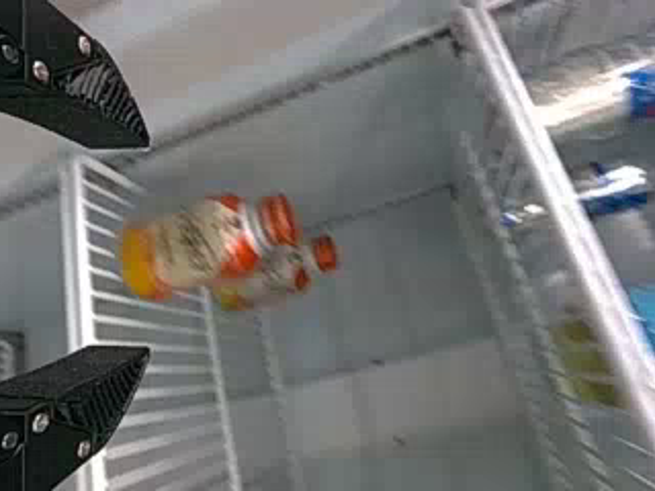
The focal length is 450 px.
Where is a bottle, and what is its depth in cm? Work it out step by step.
Location: (199, 246)
Endpoints: (124, 266), (293, 218)
Size in pixels = √((293 - 124)² + (266 - 218)²) = 176 px
Actual size ≈ 12.7 cm
Depth = focal length · actual size / size in pixels = 450 · 12.7 / 176 = 32.5 cm
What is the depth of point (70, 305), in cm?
27.8
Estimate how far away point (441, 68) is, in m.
0.33
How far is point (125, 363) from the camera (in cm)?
15.2
